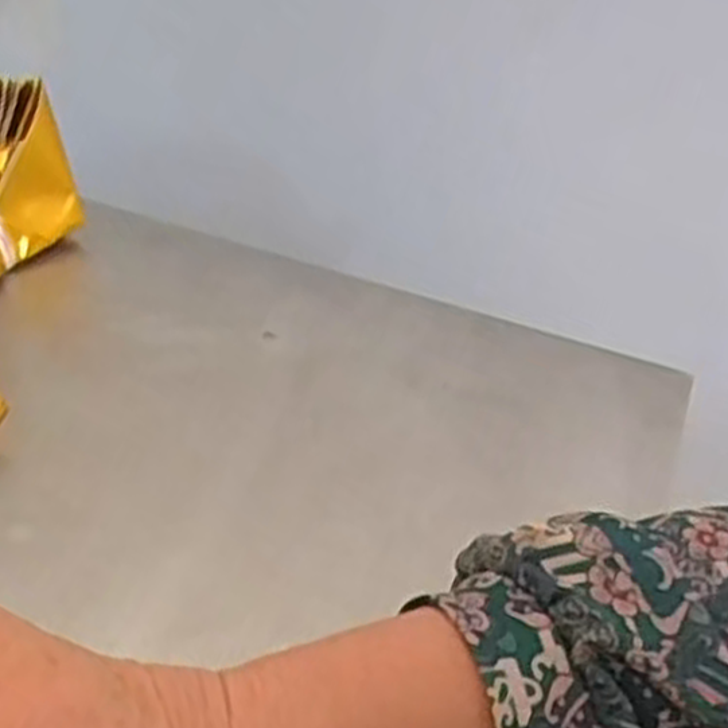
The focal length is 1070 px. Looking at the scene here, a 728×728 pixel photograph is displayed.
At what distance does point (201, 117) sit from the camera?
84.8 cm

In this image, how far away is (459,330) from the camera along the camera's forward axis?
0.514 metres

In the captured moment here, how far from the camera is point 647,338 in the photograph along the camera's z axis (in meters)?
0.871

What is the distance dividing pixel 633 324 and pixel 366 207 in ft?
0.757

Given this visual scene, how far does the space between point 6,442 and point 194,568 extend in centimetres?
10.6

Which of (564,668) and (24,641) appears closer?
(24,641)

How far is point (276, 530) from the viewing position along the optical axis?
395mm

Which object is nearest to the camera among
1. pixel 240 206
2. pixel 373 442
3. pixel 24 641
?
pixel 24 641

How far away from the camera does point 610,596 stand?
298 millimetres

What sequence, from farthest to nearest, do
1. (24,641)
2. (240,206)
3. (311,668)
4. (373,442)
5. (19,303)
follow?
(240,206) > (19,303) > (373,442) > (311,668) > (24,641)

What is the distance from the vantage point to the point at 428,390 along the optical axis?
473 millimetres

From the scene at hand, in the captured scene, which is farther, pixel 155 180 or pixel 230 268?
pixel 155 180

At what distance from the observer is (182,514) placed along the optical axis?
394 millimetres

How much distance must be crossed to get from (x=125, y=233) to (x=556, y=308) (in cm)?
41.3

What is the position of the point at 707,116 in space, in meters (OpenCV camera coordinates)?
(0.190, -0.137, 0.608)

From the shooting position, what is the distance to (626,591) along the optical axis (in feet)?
0.979

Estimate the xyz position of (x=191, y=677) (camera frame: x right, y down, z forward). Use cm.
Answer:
(-4.2, 7.7, 25.9)

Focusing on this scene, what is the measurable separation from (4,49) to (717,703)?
0.745 m

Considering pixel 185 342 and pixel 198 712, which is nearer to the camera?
pixel 198 712

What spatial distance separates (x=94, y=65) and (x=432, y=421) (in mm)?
528

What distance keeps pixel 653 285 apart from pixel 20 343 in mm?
496

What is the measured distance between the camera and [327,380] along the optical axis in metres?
0.469

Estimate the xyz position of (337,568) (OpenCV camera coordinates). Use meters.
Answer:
(-0.010, 0.073, 0.382)
